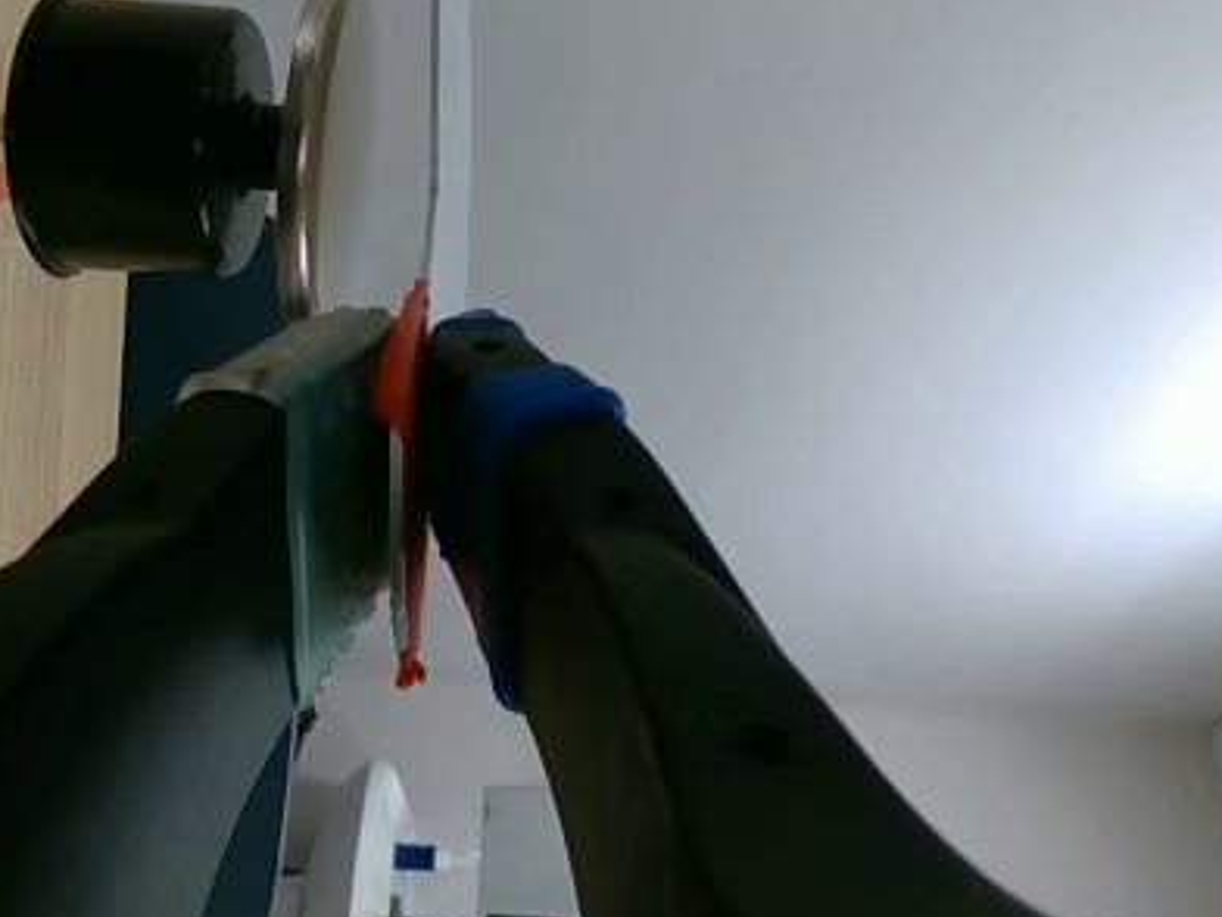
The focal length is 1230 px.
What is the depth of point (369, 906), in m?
2.315
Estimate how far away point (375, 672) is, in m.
2.735
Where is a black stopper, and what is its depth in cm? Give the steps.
Location: (144, 120)
Edge pixels: (141, 1), (141, 269)
Apparent size = 269 - 1 = 268 px
Real size: about 3.5 cm
Depth = focal length * real size / apparent size = 1230 * 3.5 / 268 = 16.1 cm
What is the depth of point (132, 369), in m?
0.585
